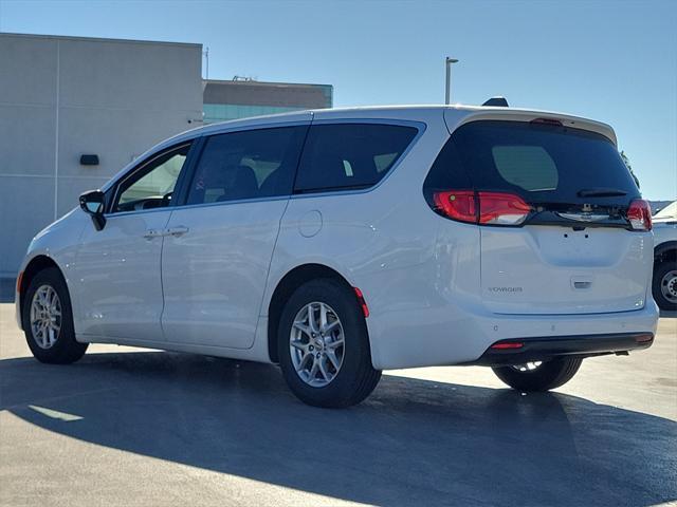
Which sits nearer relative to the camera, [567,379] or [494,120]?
[494,120]

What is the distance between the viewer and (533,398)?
7.23 metres

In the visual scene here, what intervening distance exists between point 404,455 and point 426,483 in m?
0.53

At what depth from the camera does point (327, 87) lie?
171 feet

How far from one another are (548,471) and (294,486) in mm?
1266

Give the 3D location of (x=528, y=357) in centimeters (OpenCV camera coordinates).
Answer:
(108, 59, 587)

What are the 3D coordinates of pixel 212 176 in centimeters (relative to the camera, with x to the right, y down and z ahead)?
(-92, -56, 750)

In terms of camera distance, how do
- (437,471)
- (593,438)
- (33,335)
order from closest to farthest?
(437,471), (593,438), (33,335)

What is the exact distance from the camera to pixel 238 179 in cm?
727

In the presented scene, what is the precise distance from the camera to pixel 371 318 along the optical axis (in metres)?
6.11

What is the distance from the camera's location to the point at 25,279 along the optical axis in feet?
29.3

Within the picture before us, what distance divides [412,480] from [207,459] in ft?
3.39

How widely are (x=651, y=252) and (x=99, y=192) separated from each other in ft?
14.2

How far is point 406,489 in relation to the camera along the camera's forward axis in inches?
180

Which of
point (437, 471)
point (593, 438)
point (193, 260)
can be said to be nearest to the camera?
point (437, 471)

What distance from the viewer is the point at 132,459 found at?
5.08 metres

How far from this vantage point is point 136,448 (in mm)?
5336

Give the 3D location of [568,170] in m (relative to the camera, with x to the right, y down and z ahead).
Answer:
(1.39, -0.50, 6.24)

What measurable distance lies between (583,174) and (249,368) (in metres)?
3.52

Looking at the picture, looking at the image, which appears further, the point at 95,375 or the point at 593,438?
the point at 95,375

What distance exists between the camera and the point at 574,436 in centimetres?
588

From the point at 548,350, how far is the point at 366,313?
108 centimetres

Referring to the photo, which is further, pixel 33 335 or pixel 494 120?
pixel 33 335
